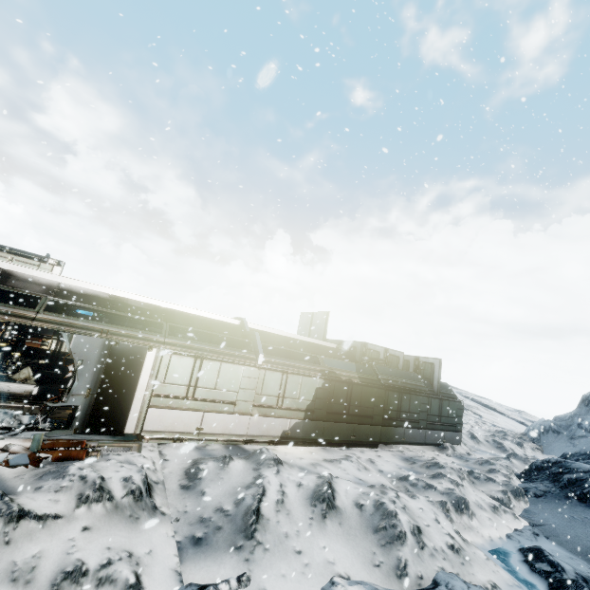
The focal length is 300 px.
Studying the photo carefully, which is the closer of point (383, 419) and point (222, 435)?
point (222, 435)

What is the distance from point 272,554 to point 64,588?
11.9ft

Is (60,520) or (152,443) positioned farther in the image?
(152,443)

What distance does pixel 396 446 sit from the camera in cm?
1602

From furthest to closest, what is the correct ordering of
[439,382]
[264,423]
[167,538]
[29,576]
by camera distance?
[439,382], [264,423], [167,538], [29,576]

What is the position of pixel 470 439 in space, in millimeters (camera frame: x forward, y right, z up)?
(21133, 12240, -10138)

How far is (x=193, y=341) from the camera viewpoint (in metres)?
11.2

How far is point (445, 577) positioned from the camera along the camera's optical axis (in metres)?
6.89

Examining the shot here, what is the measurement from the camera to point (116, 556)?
522 centimetres

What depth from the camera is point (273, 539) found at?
263 inches

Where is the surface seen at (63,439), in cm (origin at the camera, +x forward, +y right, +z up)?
(790, -603, -379)

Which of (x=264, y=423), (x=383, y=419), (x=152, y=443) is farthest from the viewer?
(x=383, y=419)

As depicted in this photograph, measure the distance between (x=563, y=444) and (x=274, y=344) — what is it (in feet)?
88.2

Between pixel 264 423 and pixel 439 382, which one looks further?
pixel 439 382

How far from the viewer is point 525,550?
9.09 m

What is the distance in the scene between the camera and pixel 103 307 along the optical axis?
36.4ft

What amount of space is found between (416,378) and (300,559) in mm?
12333

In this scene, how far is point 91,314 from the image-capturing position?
15286 millimetres

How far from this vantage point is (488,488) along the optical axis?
42.6 ft

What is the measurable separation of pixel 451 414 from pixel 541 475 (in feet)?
15.1

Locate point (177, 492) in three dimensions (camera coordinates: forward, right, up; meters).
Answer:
(7.68, -2.96, -5.02)

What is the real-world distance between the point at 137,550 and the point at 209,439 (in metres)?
4.99

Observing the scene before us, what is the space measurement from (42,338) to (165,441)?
33.0ft
